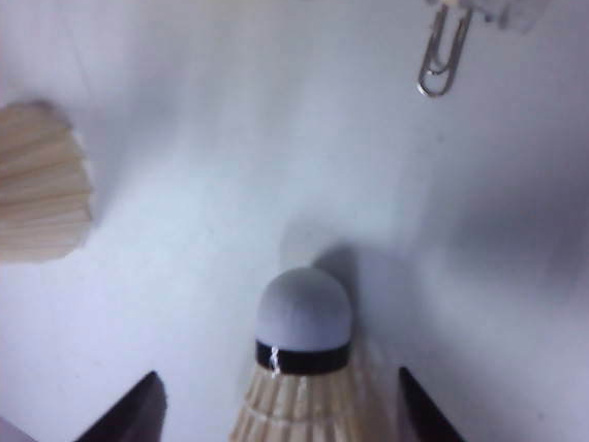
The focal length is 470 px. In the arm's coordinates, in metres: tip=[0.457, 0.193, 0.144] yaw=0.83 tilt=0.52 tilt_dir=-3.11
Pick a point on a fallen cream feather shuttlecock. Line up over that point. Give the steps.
Fallen cream feather shuttlecock: pixel (302, 360)
Going straight down, the gripper lands at: (345, 307)
Error right in the image ≈ -0.007 m
Error up in the image ≈ -0.012 m
Image right, in the arm's axes = (cos(yaw), sin(yaw)) = (cos(0.83), sin(0.83)) = (0.675, 0.738)
Image up, in the arm's axes = (-sin(yaw), cos(yaw)) = (-0.738, 0.675)
Move = error right × image right + error up × image up = -0.007 × (0.675, 0.738) + (-0.012) × (-0.738, 0.675) = (0.004, -0.013) m
Target = tip + move = (0.457, 0.193) + (0.004, -0.013) = (0.461, 0.180) m
Distance to move = √(0.004² + (-0.013)²) = 0.014 m
Lined up already (within 0.02 m)? 0.014 < 0.02, so yes
